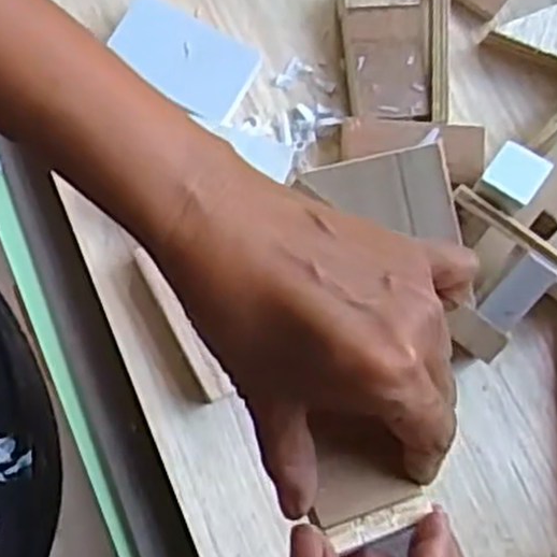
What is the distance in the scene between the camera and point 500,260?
17.87 inches

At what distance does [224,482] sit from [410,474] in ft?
0.526

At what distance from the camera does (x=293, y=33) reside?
48.5 cm

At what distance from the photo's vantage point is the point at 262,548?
1.431 feet

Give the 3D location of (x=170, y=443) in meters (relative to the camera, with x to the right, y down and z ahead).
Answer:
(-0.057, 0.086, 0.440)

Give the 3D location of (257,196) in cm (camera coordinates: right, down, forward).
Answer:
(-0.7, -2.6, 26.4)

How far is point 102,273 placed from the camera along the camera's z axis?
45.4 cm

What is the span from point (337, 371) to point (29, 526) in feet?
0.535

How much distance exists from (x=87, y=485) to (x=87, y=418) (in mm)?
40

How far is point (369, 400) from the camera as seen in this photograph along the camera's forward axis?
254mm

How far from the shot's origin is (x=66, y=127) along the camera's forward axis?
249 mm

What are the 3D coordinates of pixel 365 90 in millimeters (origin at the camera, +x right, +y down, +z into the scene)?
(46, -103, 462)

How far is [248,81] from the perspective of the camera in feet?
1.555

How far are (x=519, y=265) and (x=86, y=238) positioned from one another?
0.226m

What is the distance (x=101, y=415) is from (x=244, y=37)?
0.757ft

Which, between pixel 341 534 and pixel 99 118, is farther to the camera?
pixel 341 534

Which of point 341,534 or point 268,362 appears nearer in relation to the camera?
point 268,362

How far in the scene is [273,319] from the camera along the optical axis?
0.834ft

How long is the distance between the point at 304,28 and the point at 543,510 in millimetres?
290

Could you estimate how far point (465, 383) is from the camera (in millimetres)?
457
